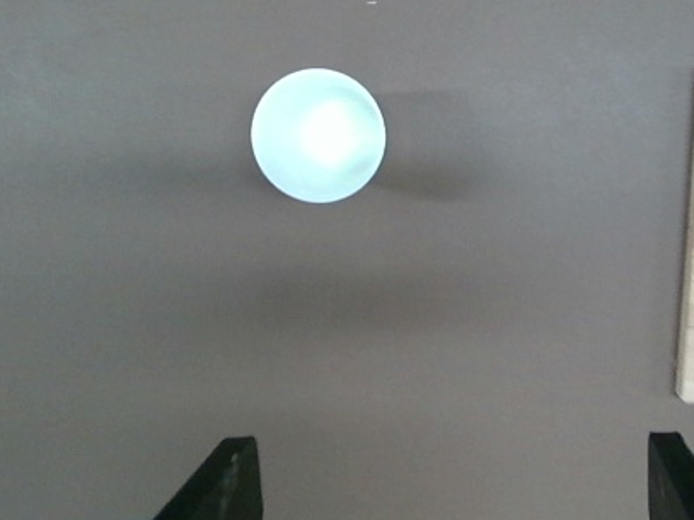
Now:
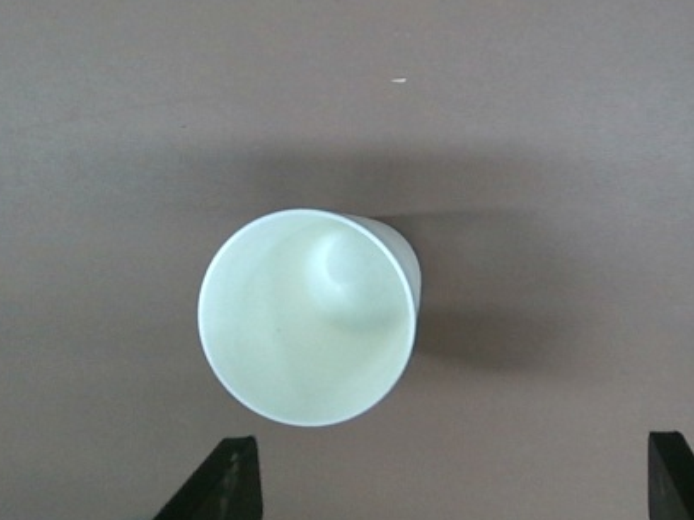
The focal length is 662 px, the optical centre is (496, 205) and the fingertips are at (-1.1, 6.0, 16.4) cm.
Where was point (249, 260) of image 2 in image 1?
[280, 106]
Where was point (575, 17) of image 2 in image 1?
out of view
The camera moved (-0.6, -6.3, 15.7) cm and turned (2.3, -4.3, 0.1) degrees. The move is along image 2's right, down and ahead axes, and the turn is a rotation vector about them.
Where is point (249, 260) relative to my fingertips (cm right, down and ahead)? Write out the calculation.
Match in image 1: (280, 106)
Lens distortion: small
Corrected for the turn = (280, 106) rotated by (-2.3, 4.3, -0.1) degrees = (335, 135)
Disparity in y = 135 − 260 = -125 px
Pixels from centre = 135 − 205 = -70 px
Depth = (focal length × move down − pixels from centre × move ahead) ÷ disparity = (662 × (-6.3) − (-70) × 15.7) ÷ (-125) = (-4170.6 − (-1099)) ÷ (-125) = -3071.6 ÷ (-125) = 24.6 cm
Right of the camera = (x − centre x) × depth ÷ focal length = (249 − 496) × 24.6 ÷ 662 = -9.2 cm
Down from the camera = (y − centre y) × depth ÷ focal length = (260 − 205) × 24.6 ÷ 662 = 2.0 cm
From the fingertips = (right, down, depth) − fingertips = (-9.2, 2.0, 24.6) − (-1.1, 6.0, 16.4) = (-8.1, -4.0, 8.2) cm
Between the fingers? no
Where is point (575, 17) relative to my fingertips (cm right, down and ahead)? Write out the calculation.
Match in image 1: out of view, so can't triangulate
Depth ≈ 29.4 cm
Right of the camera = (x − centre x) × depth ÷ focal length = (575 − 496) × 29.4 ÷ 662 = 3.5 cm
Down from the camera = (y − centre y) × depth ÷ focal length = (17 − 205) × 29.4 ÷ 662 = -8.3 cm
From the fingertips = (right, down, depth) − fingertips = (3.5, -8.3, 29.4) − (-1.1, 6.0, 16.4) = (4.6, -14.3, 13.0) cm
Between the fingers? no
